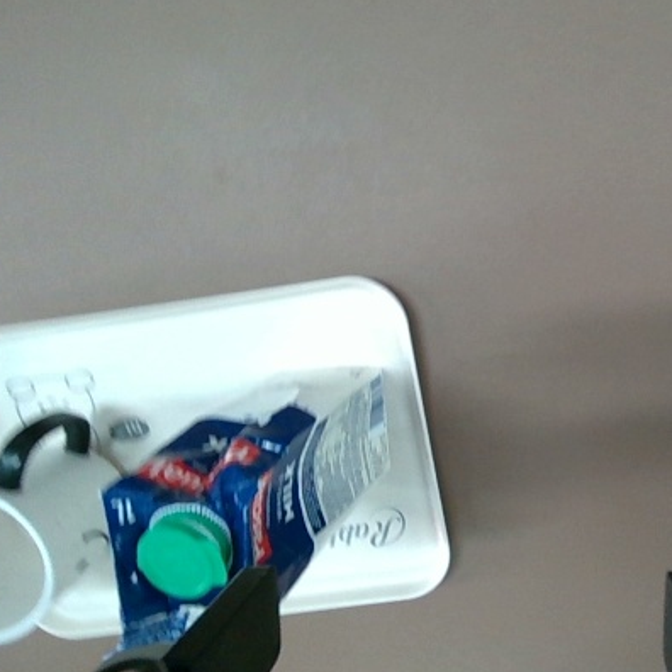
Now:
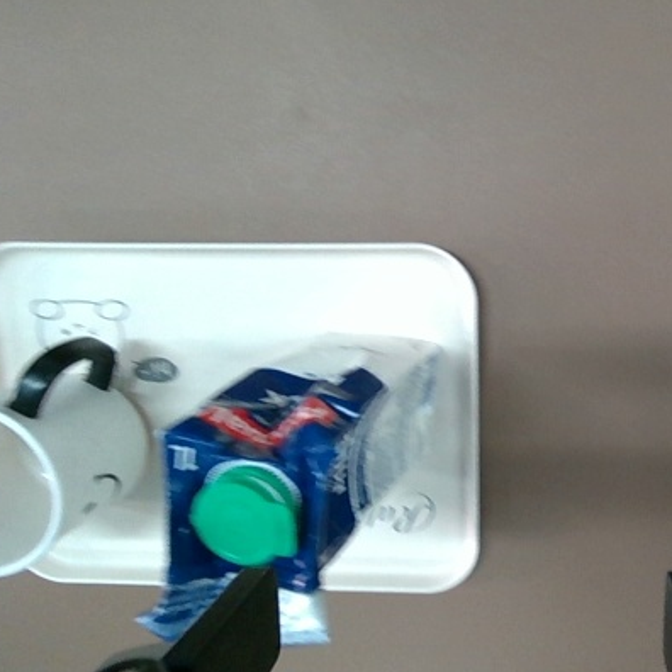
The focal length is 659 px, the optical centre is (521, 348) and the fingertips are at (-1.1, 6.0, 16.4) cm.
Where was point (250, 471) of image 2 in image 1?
[182, 516]
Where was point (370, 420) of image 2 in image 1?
[313, 449]
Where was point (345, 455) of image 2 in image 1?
[290, 485]
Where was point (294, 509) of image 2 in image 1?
[223, 543]
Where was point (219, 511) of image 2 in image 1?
[158, 554]
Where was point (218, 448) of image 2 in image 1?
[155, 499]
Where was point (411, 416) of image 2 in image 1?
[361, 438]
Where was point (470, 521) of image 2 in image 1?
[440, 527]
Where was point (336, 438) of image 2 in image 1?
[259, 474]
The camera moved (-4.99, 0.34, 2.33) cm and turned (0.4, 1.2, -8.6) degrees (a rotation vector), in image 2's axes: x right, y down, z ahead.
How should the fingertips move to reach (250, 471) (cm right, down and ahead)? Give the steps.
In image 1: (182, 516)
Lens distortion: small
Without the rotation = (182, 516) rotated by (-0.4, -1.2, 8.6) degrees = (142, 468)
Disparity in x = 142 - 250 = -108 px
Pixels from centre = 142 - 521 = -379 px
Depth = (focal length * move right - pixels from centre * move ahead) / disparity = (659 * (-4.99) - (-379) * 2.33) / (-108) = (-3288.41 - (-883.07)) / (-108) = -2405.34 / (-108) = 22.3 cm
Right of the camera = (x - centre x) * depth / focal length = (250 - 521) * 22.3 / 659 = -9.2 cm
Down from the camera = (y - centre y) * depth / focal length = (471 - 348) * 22.3 / 659 = 4.2 cm
From the fingertips = (right, down, depth) - fingertips = (-9.2, 4.2, 22.3) - (-1.1, 6.0, 16.4) = (-8.1, -1.8, 5.9) cm
Is that point where the fingertips would close? no
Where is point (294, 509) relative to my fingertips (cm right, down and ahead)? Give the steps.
In image 1: (223, 543)
Lens distortion: small
Without the rotation = (223, 543) rotated by (-0.4, -1.2, 8.6) degrees = (179, 502)
Disparity in x = 179 - 294 = -115 px
Pixels from centre = 179 - 521 = -342 px
Depth = (focal length * move right - pixels from centre * move ahead) / disparity = (659 * (-4.99) - (-342) * 2.33) / (-115) = (-3288.41 - (-796.86)) / (-115) = -2491.55 / (-115) = 21.7 cm
Right of the camera = (x - centre x) * depth / focal length = (294 - 521) * 21.7 / 659 = -7.5 cm
Down from the camera = (y - centre y) * depth / focal length = (509 - 348) * 21.7 / 659 = 5.3 cm
From the fingertips = (right, down, depth) - fingertips = (-7.5, 5.3, 21.7) - (-1.1, 6.0, 16.4) = (-6.4, -0.7, 5.3) cm
Is that point where the fingertips would close? no
